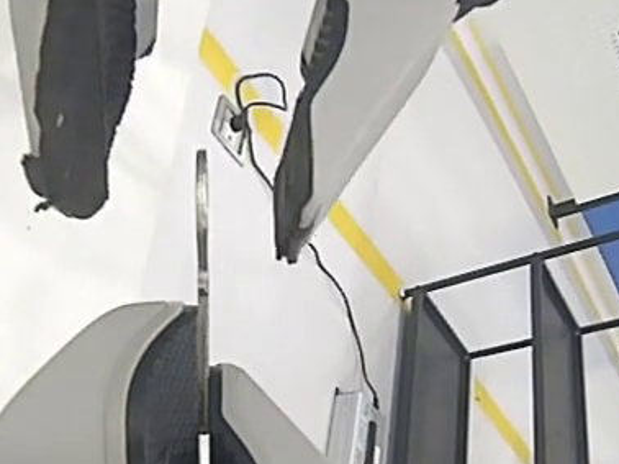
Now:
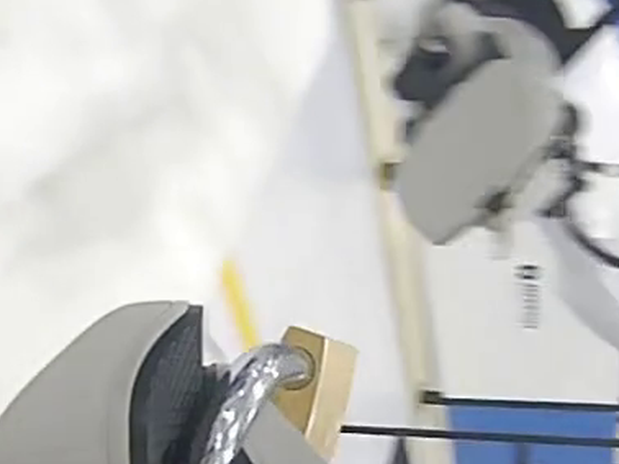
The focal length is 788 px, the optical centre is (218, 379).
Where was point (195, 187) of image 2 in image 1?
hidden
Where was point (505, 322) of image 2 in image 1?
out of view
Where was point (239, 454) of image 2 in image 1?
moved
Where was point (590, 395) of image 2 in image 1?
out of view
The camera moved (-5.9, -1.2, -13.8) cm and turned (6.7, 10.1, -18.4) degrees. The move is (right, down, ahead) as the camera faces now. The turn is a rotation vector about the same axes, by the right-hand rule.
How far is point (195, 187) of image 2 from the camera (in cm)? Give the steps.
In image 1: hidden, so can't triangulate
Estimated depth: about 49.5 cm
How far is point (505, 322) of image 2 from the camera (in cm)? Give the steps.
In image 1: out of view, so can't triangulate
Estimated depth: about 387.6 cm
